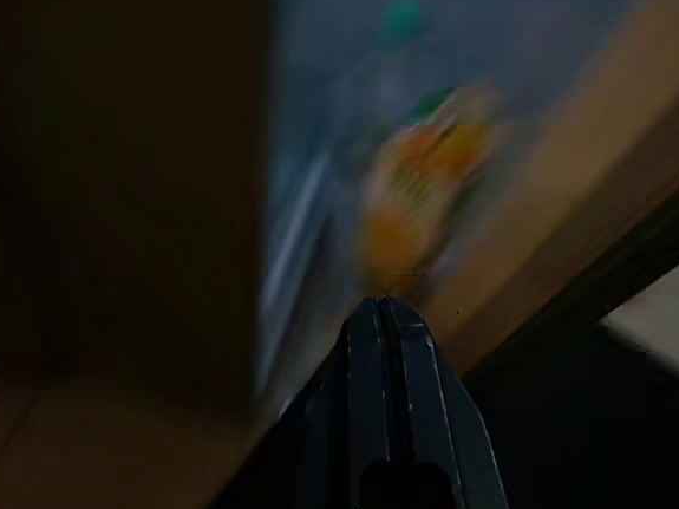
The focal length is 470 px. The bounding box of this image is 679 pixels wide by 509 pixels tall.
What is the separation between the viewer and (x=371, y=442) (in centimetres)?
6.5

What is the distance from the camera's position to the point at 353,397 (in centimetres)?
7.1

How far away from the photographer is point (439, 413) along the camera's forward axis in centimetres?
6.8

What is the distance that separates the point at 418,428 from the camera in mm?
66

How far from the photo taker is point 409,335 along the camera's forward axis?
0.081 meters

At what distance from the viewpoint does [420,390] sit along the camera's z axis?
0.072m

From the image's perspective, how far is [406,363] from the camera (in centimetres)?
7.6
